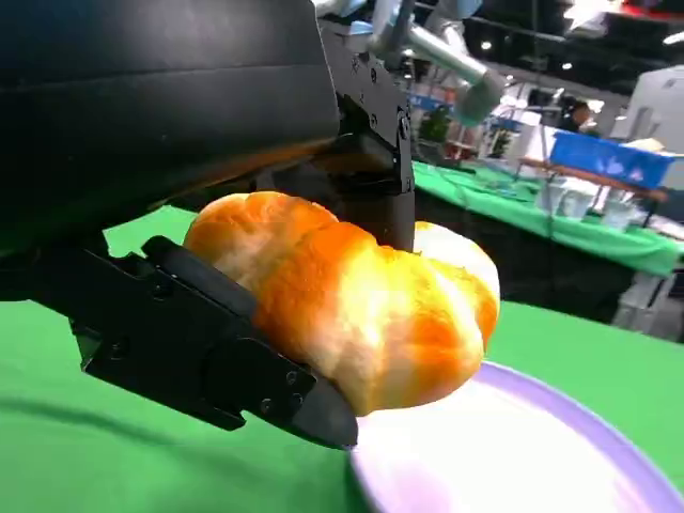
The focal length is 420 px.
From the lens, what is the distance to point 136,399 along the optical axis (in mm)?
247

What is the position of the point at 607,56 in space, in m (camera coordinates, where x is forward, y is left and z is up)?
(5.097, -3.182, 2.488)

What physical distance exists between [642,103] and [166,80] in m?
1.802

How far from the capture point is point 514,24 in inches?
187.05

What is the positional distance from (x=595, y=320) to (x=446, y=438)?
80.5 cm

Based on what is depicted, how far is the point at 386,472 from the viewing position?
0.227 meters

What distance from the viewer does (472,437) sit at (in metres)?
0.277

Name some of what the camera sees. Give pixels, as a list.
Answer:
- loaf [353,310]

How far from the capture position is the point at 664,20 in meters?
4.878

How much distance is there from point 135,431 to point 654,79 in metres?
1.816

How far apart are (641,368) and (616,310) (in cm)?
51.7

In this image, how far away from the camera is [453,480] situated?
0.239 m

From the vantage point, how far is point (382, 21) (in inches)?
58.31

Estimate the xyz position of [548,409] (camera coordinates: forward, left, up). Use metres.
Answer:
(0.309, -0.149, -0.113)

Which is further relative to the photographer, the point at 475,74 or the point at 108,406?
the point at 475,74

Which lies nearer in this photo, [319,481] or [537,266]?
[319,481]

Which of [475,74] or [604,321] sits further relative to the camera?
[475,74]

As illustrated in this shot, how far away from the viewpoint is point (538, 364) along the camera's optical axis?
1.362 ft
